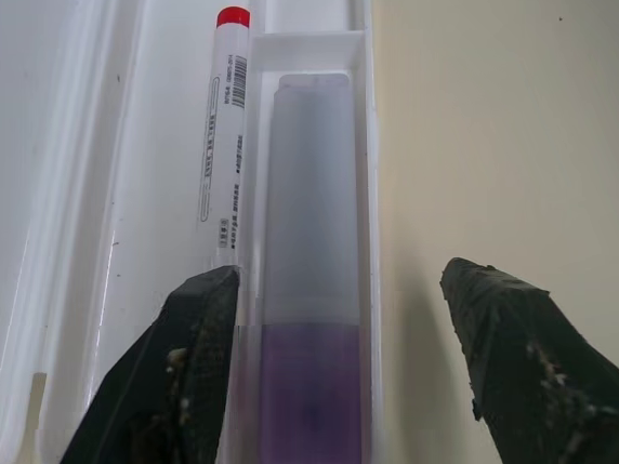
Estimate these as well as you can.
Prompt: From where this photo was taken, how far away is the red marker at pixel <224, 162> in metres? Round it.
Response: 0.13 m

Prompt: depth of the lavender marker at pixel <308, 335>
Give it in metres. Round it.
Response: 0.11 m

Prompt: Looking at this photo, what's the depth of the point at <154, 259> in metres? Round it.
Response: 0.13 m

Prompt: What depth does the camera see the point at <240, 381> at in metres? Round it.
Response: 0.12 m

